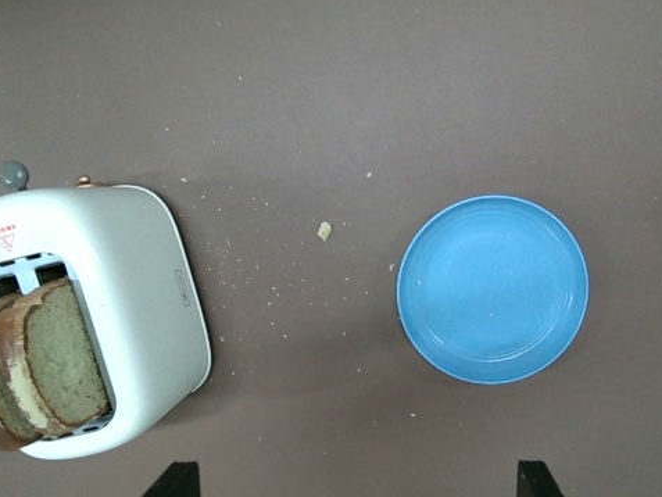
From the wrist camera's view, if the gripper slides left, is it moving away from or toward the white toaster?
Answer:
Toward
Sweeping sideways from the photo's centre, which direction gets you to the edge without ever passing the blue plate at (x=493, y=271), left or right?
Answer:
Left
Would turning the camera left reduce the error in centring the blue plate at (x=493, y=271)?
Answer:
No
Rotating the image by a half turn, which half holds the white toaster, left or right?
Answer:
Right
